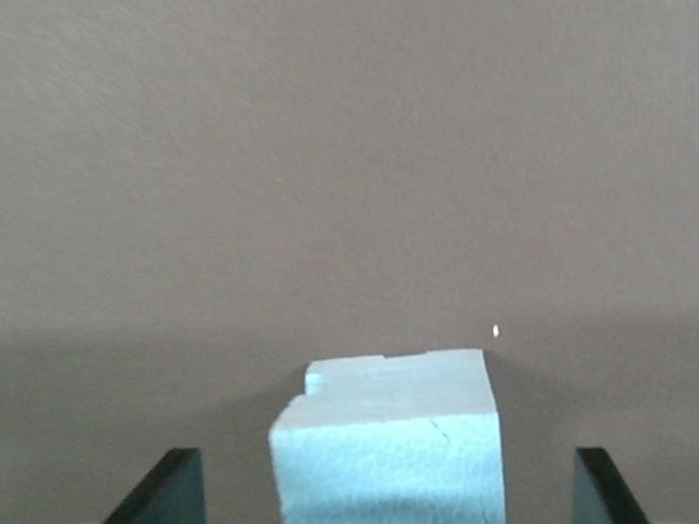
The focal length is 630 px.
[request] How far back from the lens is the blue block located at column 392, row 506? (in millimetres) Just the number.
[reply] 161
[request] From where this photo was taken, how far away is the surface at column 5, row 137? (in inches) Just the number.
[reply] 9
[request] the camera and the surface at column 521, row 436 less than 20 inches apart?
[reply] Yes
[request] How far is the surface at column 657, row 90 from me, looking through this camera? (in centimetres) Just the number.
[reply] 20
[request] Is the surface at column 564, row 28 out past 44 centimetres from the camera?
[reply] No
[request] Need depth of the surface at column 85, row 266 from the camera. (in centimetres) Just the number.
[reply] 23
